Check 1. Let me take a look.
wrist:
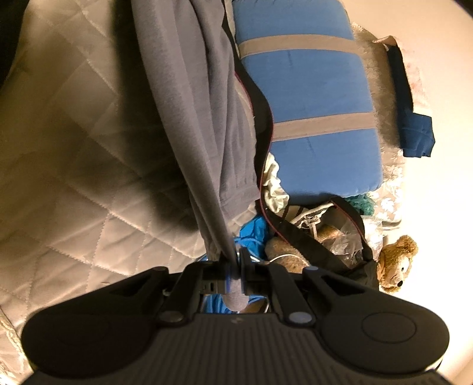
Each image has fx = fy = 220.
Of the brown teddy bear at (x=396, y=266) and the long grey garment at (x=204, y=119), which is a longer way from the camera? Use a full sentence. Of the pair the brown teddy bear at (x=396, y=266) and the long grey garment at (x=204, y=119), the one farther out is the brown teddy bear.
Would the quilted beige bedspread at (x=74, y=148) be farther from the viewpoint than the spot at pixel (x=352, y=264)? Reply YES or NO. NO
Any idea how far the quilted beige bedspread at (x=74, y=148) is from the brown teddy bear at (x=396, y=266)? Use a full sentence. Measured in 3D, the distance from the quilted beige bedspread at (x=74, y=148) to the brown teddy bear at (x=396, y=266) is 920mm.
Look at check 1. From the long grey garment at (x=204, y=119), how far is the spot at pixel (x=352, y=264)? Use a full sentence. The long grey garment at (x=204, y=119) and the spot at pixel (x=352, y=264) sit about 438mm from each other.
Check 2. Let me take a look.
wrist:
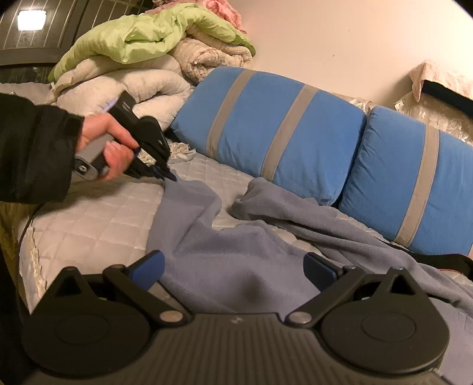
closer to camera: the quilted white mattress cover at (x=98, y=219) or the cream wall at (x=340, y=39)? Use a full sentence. Of the cream wall at (x=340, y=39) and the quilted white mattress cover at (x=98, y=219), the one nearer the lens is the quilted white mattress cover.
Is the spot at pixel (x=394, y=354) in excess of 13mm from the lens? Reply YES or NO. YES
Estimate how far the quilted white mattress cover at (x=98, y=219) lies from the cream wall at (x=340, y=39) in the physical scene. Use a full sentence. The direct distance between the cream wall at (x=340, y=39) and the quilted white mattress cover at (x=98, y=219) works out to 1070mm.
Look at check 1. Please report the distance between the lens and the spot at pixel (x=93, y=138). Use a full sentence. Measured from the camera, the spot at pixel (x=93, y=138) is 133mm away.
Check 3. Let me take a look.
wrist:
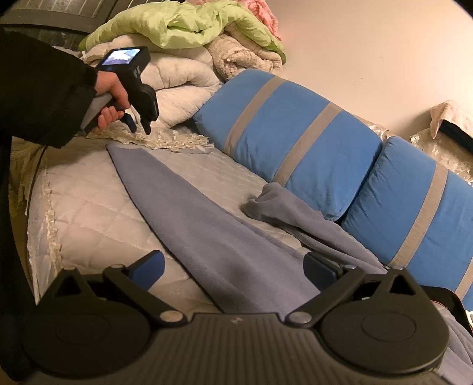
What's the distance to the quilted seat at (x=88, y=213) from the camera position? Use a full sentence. The estimated depth of the quilted seat at (x=88, y=213) from the camera is 206mm.
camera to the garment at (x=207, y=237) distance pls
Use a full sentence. Relative to the camera, the garment at (x=207, y=237) sits at a depth of 248mm.
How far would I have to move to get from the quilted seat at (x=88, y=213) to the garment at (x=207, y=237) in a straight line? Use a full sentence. Measured in 3D, the distance from the quilted seat at (x=88, y=213) to the garment at (x=207, y=237) is 140mm.
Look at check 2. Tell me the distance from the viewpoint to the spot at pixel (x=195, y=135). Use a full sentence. Relative to the camera, the spot at pixel (x=195, y=135) sits at a depth of 671mm.
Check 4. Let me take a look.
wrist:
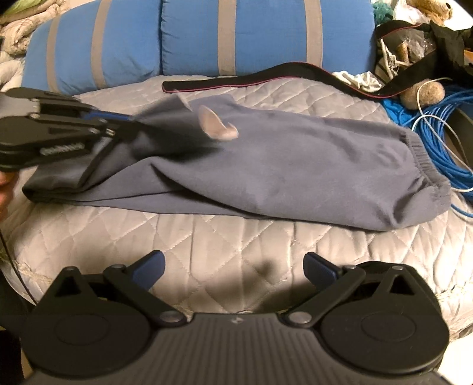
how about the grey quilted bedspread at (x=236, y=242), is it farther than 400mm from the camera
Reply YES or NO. NO
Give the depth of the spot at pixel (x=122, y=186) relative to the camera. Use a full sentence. Seen from the camera, the spot at pixel (x=122, y=186) lies at a depth of 220mm.
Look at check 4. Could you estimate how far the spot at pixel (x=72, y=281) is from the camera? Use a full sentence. In camera coordinates, the spot at pixel (x=72, y=281) has a depth of 68mm.
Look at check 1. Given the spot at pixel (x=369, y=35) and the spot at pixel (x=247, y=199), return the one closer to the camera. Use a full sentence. Between the spot at pixel (x=369, y=35) and the spot at pixel (x=247, y=199), the one that comes first in depth is the spot at pixel (x=247, y=199).
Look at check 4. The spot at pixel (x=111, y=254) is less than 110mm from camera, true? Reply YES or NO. NO
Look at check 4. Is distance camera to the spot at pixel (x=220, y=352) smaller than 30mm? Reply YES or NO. NO
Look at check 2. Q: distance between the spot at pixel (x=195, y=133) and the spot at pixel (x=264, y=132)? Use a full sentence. In the real scene, the spot at pixel (x=195, y=133) and the spot at pixel (x=264, y=132) are separated by 231mm, point to point.
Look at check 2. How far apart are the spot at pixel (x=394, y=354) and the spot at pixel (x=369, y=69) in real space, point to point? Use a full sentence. Measured in 3D, the distance from the spot at pixel (x=394, y=354) to the spot at pixel (x=369, y=69) is 990mm.
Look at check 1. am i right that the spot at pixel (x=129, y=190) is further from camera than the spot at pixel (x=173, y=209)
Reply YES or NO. NO
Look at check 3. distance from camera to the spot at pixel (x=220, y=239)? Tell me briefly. The spot at pixel (x=220, y=239) is at a depth of 254mm.
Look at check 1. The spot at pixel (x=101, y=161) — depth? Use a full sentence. In camera coordinates, the spot at pixel (x=101, y=161) has a depth of 142mm.
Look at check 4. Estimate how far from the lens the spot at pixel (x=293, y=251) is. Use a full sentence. Seen from the camera, the spot at pixel (x=293, y=251) lies at a depth of 192mm.
